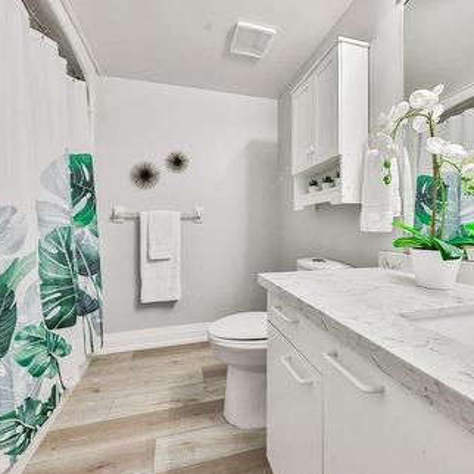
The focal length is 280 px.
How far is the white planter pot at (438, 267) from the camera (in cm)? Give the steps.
Opposite edges: (410, 262), (461, 262)
Real size ~ 14.9 cm
Size in pixels = 461 - 410 = 51 px
Depth = focal length * real size / size in pixels = 280 * 14.9 / 51 = 81.8 cm
